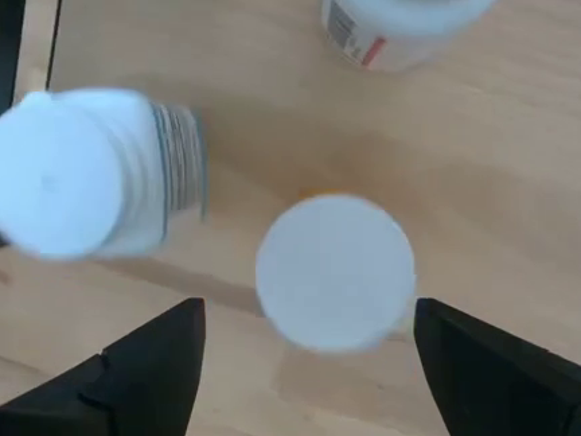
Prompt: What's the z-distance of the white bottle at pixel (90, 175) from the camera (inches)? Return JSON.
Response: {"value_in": 4.1}

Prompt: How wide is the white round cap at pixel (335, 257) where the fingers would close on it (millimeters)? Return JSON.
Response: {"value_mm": 44}

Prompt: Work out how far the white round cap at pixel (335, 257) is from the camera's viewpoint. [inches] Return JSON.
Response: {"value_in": 4.8}

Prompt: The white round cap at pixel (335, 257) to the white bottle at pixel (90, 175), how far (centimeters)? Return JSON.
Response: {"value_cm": 6.7}

